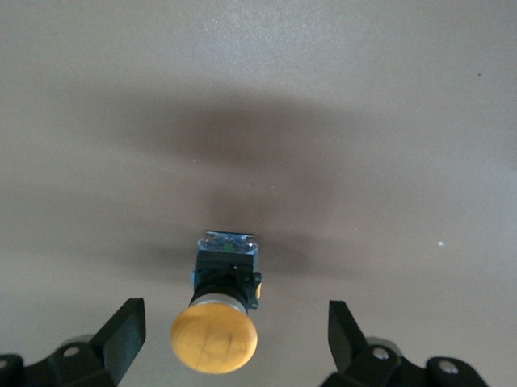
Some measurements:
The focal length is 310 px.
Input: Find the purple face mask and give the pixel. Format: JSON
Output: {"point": null}
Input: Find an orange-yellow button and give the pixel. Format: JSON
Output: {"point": [215, 343]}
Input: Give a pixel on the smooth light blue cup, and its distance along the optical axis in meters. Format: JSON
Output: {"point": null, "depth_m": null}
